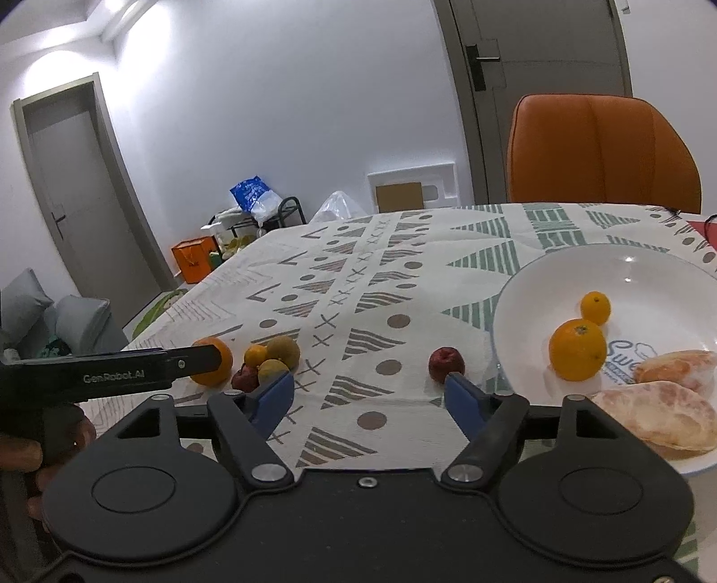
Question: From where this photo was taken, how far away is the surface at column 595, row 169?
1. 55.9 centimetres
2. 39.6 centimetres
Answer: 1. 55.9 centimetres

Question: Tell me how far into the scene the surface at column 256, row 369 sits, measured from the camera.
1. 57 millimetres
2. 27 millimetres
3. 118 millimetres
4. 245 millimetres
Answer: 4. 245 millimetres

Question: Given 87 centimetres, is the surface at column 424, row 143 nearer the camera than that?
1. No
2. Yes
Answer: 1. No

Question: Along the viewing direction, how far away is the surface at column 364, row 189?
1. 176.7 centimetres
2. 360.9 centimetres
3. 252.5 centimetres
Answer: 1. 176.7 centimetres

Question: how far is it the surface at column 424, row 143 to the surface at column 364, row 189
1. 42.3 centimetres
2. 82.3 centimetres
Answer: 1. 42.3 centimetres

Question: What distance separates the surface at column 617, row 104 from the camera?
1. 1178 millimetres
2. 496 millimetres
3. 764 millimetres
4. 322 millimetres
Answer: 2. 496 millimetres

